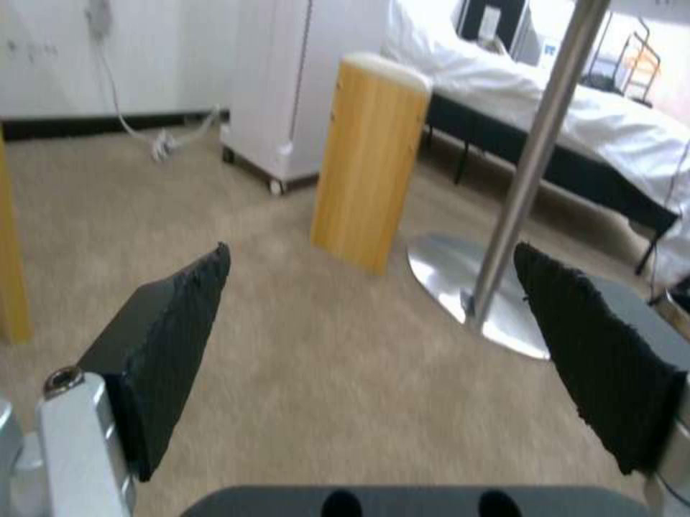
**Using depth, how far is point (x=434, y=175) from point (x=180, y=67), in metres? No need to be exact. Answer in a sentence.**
Going straight from point (x=434, y=175) to point (x=180, y=67) covers 1.4 m.

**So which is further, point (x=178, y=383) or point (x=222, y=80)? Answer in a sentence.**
In terms of distance to the camera, between point (x=178, y=383) and point (x=222, y=80) the larger belongs to point (x=222, y=80).

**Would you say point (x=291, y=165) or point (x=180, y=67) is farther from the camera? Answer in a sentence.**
Of point (x=291, y=165) and point (x=180, y=67), the one farther from the camera is point (x=180, y=67).

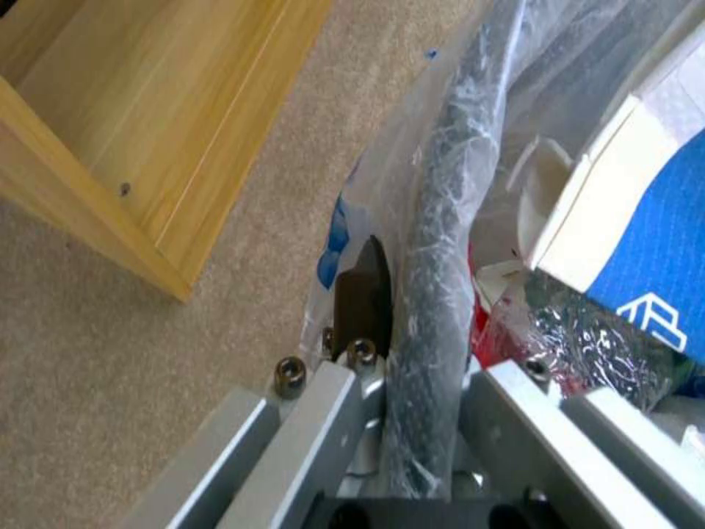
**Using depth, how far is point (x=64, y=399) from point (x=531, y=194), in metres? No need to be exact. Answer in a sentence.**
Going straight from point (x=64, y=399) to point (x=531, y=194) covers 0.5 m.

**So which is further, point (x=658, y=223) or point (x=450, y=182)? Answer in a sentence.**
In terms of distance to the camera, between point (x=658, y=223) and point (x=450, y=182) the larger belongs to point (x=658, y=223).

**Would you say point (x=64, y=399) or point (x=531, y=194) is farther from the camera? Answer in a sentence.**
Of point (x=64, y=399) and point (x=531, y=194), the one farther from the camera is point (x=64, y=399).

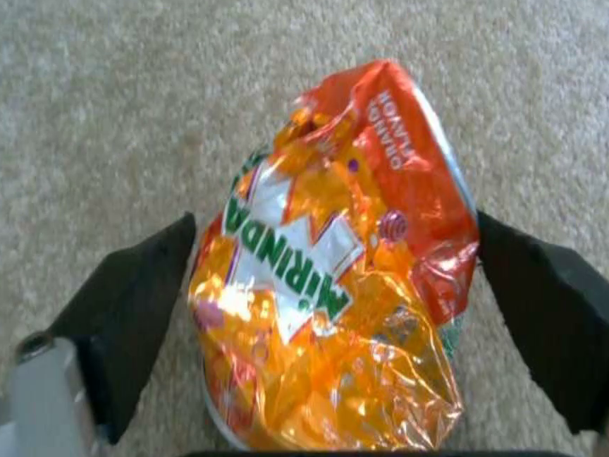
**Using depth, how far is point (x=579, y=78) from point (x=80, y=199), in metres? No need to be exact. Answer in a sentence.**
Going straight from point (x=579, y=78) to point (x=80, y=199) covers 0.3 m.

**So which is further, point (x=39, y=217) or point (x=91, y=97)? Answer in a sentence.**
In terms of distance to the camera, between point (x=39, y=217) and point (x=91, y=97) the larger belongs to point (x=91, y=97).

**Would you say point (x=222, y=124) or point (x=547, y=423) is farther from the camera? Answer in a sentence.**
Of point (x=222, y=124) and point (x=547, y=423), the one farther from the camera is point (x=222, y=124).

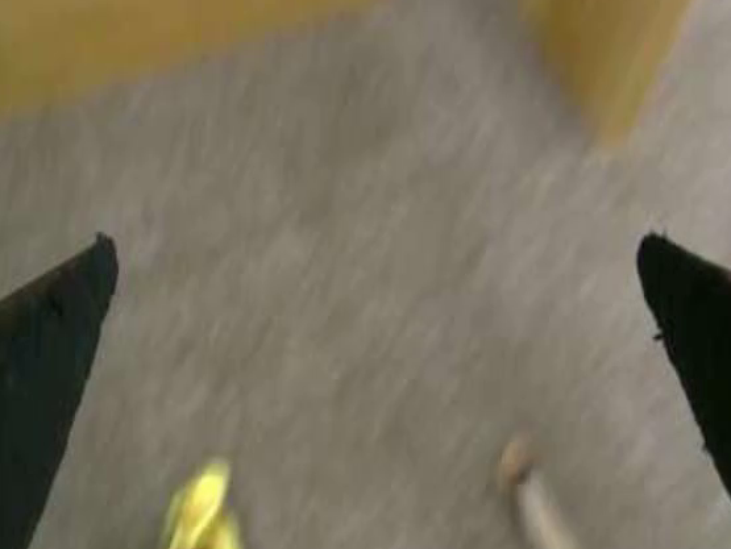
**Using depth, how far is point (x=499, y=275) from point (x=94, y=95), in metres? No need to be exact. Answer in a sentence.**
Going straight from point (x=499, y=275) to point (x=94, y=95) covers 0.3 m.

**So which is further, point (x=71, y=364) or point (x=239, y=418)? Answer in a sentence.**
In terms of distance to the camera, between point (x=71, y=364) and point (x=239, y=418) the larger belongs to point (x=239, y=418).

